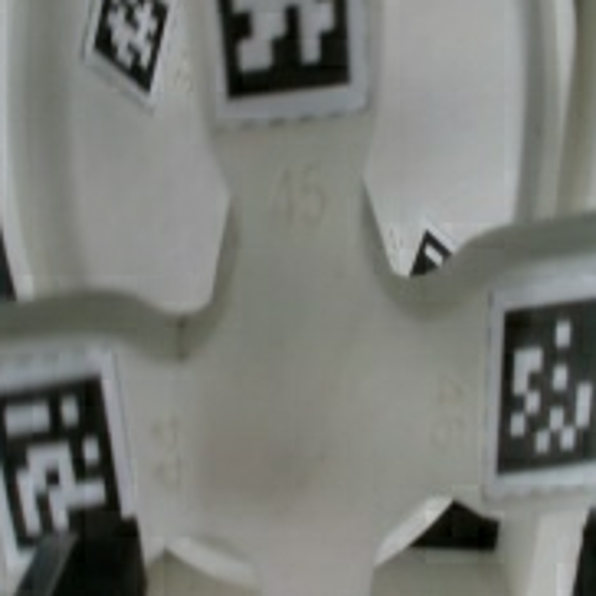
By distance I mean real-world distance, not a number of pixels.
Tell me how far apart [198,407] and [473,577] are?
178mm

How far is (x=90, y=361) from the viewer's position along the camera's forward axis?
91 millimetres

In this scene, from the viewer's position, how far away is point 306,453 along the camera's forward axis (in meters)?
0.095

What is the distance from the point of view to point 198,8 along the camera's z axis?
0.079 m

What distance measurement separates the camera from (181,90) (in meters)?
0.187

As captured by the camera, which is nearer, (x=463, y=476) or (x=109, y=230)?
(x=463, y=476)

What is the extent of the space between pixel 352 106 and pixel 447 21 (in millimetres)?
120

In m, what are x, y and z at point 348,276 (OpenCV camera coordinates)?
(0.009, -0.002, 0.088)

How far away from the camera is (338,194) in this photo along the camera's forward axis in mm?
85

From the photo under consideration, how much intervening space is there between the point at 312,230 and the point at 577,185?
138mm

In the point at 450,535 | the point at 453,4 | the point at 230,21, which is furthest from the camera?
the point at 450,535

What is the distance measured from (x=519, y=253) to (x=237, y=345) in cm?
5.0

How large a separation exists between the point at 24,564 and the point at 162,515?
2.6cm

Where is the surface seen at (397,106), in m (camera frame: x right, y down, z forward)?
(0.037, -0.040, 0.191)

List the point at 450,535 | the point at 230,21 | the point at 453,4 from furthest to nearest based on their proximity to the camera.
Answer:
the point at 450,535
the point at 453,4
the point at 230,21

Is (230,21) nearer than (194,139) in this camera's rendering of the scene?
Yes

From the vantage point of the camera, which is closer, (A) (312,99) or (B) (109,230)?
(A) (312,99)

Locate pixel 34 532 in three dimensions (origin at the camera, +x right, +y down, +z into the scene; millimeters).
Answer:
(-48, 24, 99)

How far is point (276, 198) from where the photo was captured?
3.35 inches

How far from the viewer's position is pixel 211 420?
0.094 meters

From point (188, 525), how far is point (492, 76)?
5.85 inches

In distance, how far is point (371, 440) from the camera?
9.5 centimetres

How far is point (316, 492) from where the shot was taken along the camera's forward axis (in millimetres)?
97
